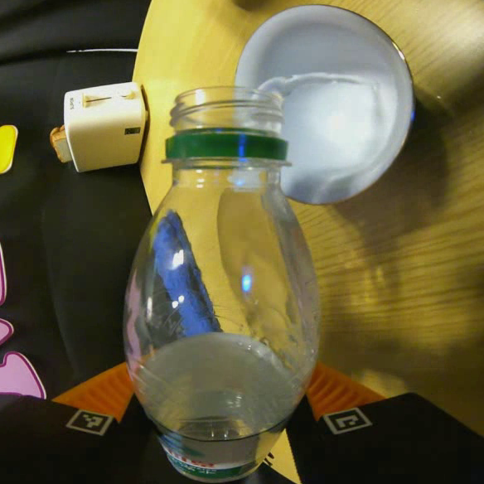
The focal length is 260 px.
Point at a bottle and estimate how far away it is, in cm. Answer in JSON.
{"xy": [220, 312], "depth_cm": 6.5}
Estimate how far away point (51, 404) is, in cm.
6.0
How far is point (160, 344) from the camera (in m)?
0.069
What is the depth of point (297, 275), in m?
0.072
